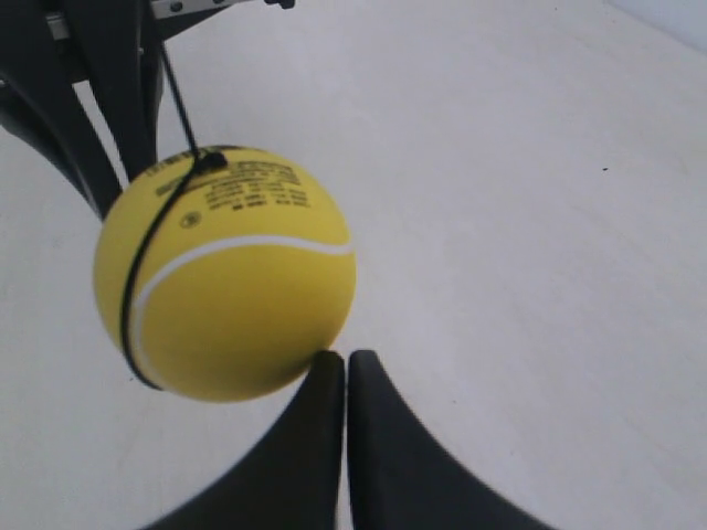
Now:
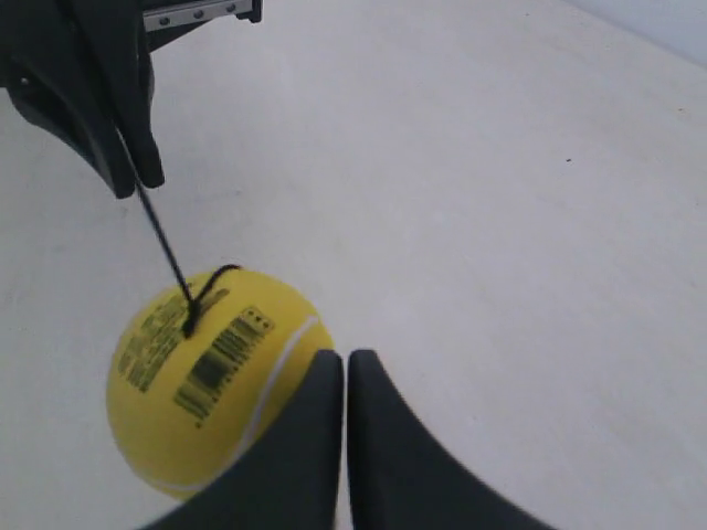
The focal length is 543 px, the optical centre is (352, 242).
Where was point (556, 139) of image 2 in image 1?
[593, 146]
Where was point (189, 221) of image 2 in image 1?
hidden
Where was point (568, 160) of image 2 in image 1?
[604, 169]
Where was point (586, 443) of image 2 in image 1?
[638, 490]
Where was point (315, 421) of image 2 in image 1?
on the gripper
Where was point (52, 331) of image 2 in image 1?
[52, 336]
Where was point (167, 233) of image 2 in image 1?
hidden
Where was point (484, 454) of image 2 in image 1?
[527, 499]
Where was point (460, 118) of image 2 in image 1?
[490, 118]
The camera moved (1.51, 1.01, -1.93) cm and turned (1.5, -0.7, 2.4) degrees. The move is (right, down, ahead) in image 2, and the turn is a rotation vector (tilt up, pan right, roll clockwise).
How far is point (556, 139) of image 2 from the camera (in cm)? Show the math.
Same point in image 1: (593, 146)
Lens distortion: small
With the camera's turn undone = (593, 146) rotated by (-1.5, 0.7, -2.4) degrees = (596, 150)
Parallax in x = 596 - 556 = 40 px
Pixels from centre = 596 - 352 = 244 px
Depth = (focal length × move right - pixels from centre × move ahead) / parallax = (543 × 1.51 - 244 × (-1.93)) / 40 = (819.93 - (-470.92)) / 40 = 1290.85 / 40 = 32.3 cm
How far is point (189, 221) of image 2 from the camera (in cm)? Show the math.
Same point in image 1: hidden, so can't triangulate
Depth ≈ 30.0 cm
